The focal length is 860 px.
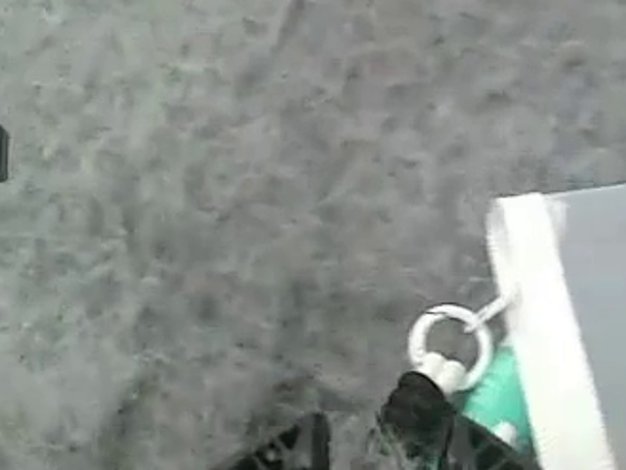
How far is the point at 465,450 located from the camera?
0.405ft

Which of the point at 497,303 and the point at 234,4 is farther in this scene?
the point at 234,4

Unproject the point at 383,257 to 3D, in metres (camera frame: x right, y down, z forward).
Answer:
(0.020, 0.007, 0.250)

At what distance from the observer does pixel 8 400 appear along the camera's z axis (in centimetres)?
25.3

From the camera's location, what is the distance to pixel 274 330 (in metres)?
0.247

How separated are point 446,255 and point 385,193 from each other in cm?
2.7

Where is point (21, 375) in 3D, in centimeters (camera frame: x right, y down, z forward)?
(-8.3, 4.1, 25.5)

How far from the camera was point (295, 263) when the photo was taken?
0.254 metres

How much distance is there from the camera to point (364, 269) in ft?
0.819

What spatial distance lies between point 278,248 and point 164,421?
59 millimetres

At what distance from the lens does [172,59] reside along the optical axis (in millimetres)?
287

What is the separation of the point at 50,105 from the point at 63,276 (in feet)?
0.193

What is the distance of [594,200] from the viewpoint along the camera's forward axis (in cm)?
24.5

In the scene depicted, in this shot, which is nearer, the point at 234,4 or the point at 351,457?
the point at 351,457

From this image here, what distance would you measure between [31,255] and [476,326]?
0.135 metres

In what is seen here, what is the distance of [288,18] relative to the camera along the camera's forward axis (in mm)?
285

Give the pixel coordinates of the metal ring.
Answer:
[448, 341]
